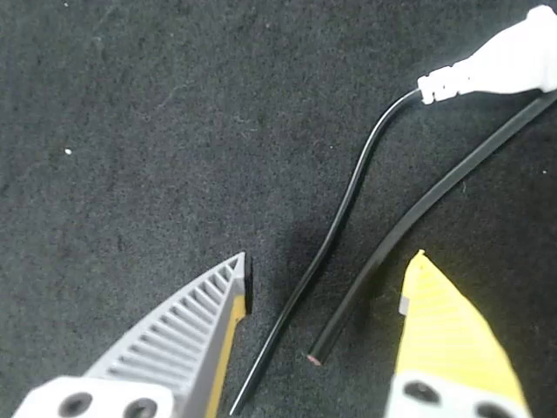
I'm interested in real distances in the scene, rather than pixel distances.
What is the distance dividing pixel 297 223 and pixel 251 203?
0.71 inches

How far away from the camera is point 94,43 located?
5.95 inches

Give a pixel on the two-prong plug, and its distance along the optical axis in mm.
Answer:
(499, 65), 121 mm

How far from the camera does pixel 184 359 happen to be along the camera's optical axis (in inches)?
3.31

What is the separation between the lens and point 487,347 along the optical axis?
8.4 cm

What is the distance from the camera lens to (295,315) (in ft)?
0.467

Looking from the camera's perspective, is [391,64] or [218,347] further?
[391,64]

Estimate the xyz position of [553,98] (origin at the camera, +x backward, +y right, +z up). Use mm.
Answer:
(-131, 94, 35)

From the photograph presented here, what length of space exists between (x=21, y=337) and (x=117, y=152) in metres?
0.083

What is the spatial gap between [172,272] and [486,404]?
0.109m

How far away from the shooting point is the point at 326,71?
14.0cm

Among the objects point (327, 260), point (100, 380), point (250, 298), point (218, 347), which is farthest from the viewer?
point (327, 260)

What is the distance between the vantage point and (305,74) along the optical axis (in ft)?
0.462

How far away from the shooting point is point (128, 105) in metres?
0.150

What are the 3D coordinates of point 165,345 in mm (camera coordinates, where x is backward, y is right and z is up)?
(-88, -23, -31)

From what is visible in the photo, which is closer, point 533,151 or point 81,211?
point 533,151

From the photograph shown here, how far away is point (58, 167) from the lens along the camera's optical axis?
0.505ft

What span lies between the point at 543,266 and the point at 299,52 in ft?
0.360
